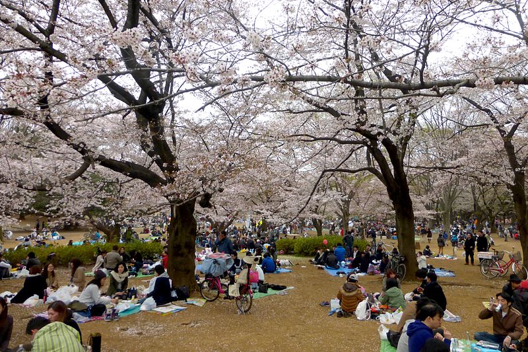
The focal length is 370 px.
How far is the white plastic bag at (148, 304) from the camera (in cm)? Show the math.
Edges: (140, 305), (156, 305)
Physical size: about 34.5 cm
Size in the image = 156 - 140 = 16 px
Depth = focal length * physical size / size in the image = 370 * 34.5 / 16 = 797.8 cm
